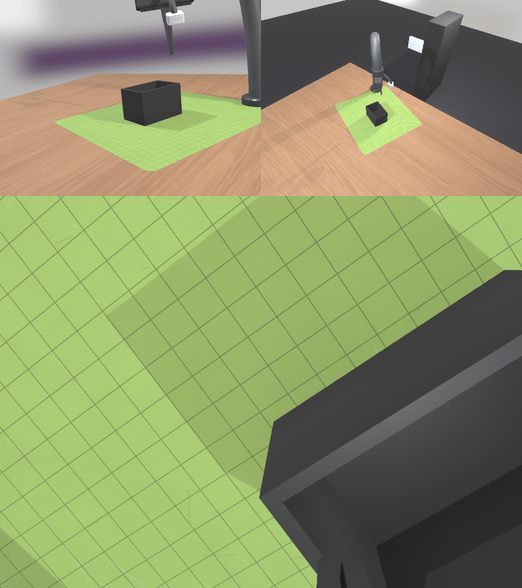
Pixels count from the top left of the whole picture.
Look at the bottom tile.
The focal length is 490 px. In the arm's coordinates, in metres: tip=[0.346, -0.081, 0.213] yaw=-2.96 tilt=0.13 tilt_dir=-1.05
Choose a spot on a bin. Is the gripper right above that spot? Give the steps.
Bin: pixel (426, 472)
Where the gripper would land: (314, 369)
Offset right in the image ≈ 0.057 m
Offset up in the image ≈ -0.050 m
Image right, in the arm's axes = (cos(yaw), sin(yaw)) = (cos(-2.96), sin(-2.96)) = (-0.984, -0.181)
Image up, in the arm's axes = (-sin(yaw), cos(yaw)) = (0.181, -0.984)
Move = offset right × image right + offset up × image up = 0.057 × (-0.984, -0.181) + (-0.050) × (0.181, -0.984) = (-0.065, 0.039) m
New position = tip + move = (0.346, -0.081) + (-0.065, 0.039) = (0.281, -0.042) m
Length of the move = √((-0.065)² + 0.039²) = 0.076 m
Lined up (within 0.02 m)? 0.076 ≥ 0.02, so no
